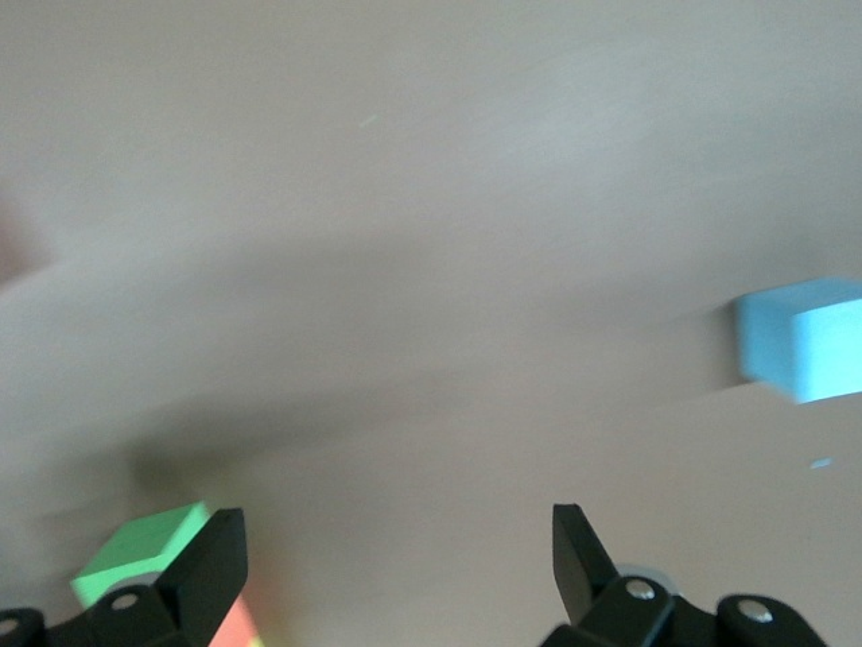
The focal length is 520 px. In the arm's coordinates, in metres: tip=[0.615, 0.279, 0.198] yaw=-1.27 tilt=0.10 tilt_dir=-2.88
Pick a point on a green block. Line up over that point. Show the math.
Green block: at (144, 545)
Going straight down, the gripper lands at: (416, 348)
Error right in the picture ≈ -0.183 m
Error up in the picture ≈ -0.120 m
Picture right, in the arm's axes = (cos(yaw), sin(yaw)) = (cos(-1.27), sin(-1.27)) = (0.296, -0.955)
Picture up, in the arm's axes = (-sin(yaw), cos(yaw)) = (0.955, 0.296)
Move = error right × picture right + error up × picture up = -0.183 × (0.296, -0.955) + (-0.120) × (0.955, 0.296) = (-0.169, 0.139) m
New position = tip + move = (0.615, 0.279) + (-0.169, 0.139) = (0.446, 0.418) m
Length of the move = √((-0.169)² + 0.139²) = 0.219 m
Lined up before moving (within 0.02 m)? 0.219 ≥ 0.02, so no
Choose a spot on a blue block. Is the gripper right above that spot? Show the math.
Blue block: at (800, 329)
Going straight down, the gripper lands at: (416, 348)
Error right in the picture ≈ 0.232 m
Error up in the picture ≈ 0.021 m
Picture right, in the arm's axes = (cos(yaw), sin(yaw)) = (cos(-1.27), sin(-1.27)) = (0.296, -0.955)
Picture up, in the arm's axes = (-sin(yaw), cos(yaw)) = (0.955, 0.296)
Move = error right × picture right + error up × picture up = 0.232 × (0.296, -0.955) + 0.021 × (0.955, 0.296) = (0.089, -0.215) m
New position = tip + move = (0.615, 0.279) + (0.089, -0.215) = (0.704, 0.064) m
Length of the move = √(0.089² + (-0.215)²) = 0.233 m
Lined up (within 0.02 m)? 0.233 ≥ 0.02, so no
